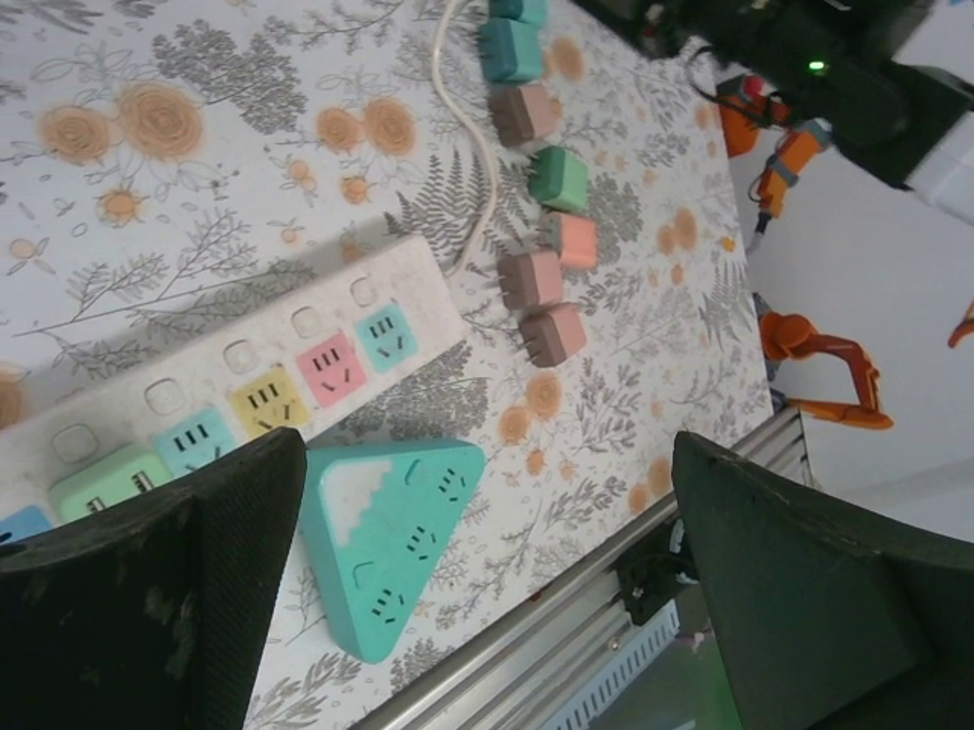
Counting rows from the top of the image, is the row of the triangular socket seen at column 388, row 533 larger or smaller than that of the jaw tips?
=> The row number is larger for the triangular socket seen at column 388, row 533.
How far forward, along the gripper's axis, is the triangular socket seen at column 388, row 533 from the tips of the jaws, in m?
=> That'd be 0.071 m.
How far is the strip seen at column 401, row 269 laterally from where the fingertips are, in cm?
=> Around 5.5 cm to the left.
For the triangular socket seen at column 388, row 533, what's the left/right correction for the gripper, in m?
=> 0.058 m to the left, more or less.
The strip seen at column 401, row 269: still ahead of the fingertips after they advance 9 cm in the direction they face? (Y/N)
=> Y
